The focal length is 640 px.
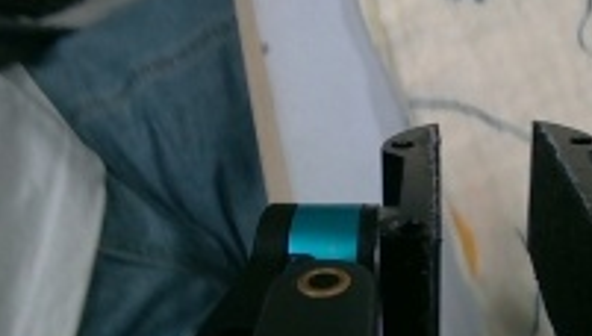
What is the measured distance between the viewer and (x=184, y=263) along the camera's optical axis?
315 millimetres

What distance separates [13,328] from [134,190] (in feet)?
0.30

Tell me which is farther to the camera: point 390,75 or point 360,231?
point 390,75

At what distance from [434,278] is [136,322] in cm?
23.4

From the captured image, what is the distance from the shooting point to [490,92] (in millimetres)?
163

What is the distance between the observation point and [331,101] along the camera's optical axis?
18.6 cm

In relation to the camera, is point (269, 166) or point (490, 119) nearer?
point (490, 119)

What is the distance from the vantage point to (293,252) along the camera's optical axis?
8.1 cm

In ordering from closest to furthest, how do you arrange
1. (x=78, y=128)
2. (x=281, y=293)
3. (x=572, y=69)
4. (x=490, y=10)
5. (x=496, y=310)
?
(x=281, y=293)
(x=496, y=310)
(x=572, y=69)
(x=490, y=10)
(x=78, y=128)

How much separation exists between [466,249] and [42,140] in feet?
0.75

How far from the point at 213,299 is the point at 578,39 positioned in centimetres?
21.0

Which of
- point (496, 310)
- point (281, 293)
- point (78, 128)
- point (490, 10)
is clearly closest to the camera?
point (281, 293)

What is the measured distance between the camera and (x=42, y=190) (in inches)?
11.52

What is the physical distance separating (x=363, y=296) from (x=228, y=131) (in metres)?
0.28

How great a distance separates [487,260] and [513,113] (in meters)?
0.04

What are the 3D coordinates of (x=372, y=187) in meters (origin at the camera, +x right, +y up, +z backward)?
(0.020, -0.005, -0.163)

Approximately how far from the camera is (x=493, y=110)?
15.9 cm

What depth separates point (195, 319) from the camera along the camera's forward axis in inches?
11.79

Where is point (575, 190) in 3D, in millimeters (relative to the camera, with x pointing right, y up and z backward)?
(37, -3, -79)

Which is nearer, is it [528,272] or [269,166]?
[528,272]

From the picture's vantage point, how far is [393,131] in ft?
0.56

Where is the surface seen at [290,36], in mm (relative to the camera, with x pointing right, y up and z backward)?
(-1, 42, -211)

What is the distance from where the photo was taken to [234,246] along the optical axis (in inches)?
12.98
